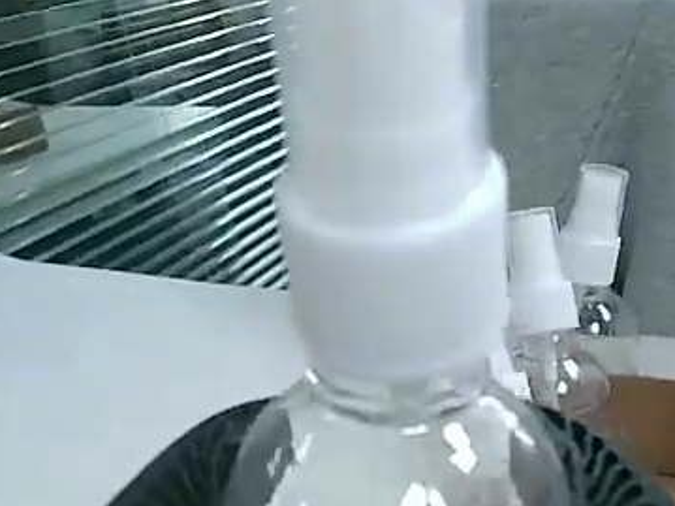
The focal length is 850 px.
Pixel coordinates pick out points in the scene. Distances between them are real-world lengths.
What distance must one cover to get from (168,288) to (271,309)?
0.342ft

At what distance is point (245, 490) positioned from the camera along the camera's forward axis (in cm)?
10.2

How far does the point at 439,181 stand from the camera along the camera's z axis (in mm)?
83

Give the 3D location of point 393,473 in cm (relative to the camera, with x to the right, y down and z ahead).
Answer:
(0.6, 2.5, 9.4)

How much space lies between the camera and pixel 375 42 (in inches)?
3.05

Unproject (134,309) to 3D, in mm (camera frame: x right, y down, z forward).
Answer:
(-146, 41, 632)

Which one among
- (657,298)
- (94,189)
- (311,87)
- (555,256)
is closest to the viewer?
(311,87)

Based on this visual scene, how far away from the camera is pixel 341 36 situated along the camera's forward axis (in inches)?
3.07

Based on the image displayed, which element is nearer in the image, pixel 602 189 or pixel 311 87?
pixel 311 87

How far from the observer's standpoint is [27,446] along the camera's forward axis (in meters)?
0.480

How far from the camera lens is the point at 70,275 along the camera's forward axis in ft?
2.350

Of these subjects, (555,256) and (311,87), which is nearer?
(311,87)

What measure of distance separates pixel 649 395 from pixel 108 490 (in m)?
0.266

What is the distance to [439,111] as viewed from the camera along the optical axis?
0.081 m

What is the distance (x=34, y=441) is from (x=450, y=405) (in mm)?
435

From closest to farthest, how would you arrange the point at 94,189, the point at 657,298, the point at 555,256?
1. the point at 555,256
2. the point at 657,298
3. the point at 94,189

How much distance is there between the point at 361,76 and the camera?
79 millimetres

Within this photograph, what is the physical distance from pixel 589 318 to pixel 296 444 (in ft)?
0.757

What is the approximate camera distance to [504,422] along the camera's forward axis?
0.329ft

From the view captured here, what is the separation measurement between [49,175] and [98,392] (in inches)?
18.94

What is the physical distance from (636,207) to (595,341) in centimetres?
14.6

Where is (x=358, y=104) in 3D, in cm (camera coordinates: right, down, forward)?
(0.2, -1.4, 8.0)

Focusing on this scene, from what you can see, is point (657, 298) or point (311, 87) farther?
point (657, 298)
